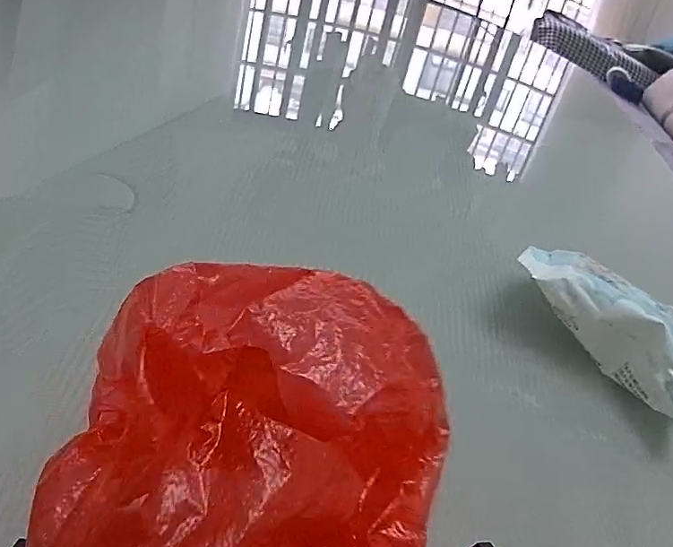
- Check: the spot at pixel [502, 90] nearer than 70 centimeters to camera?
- Yes
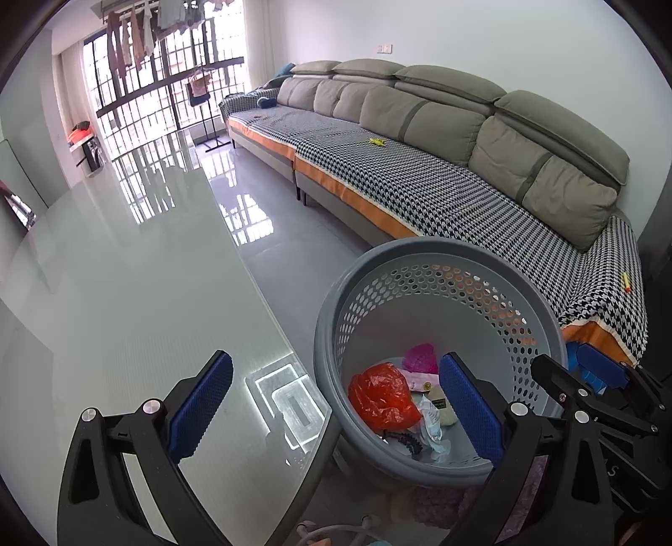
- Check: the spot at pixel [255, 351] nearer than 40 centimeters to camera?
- Yes
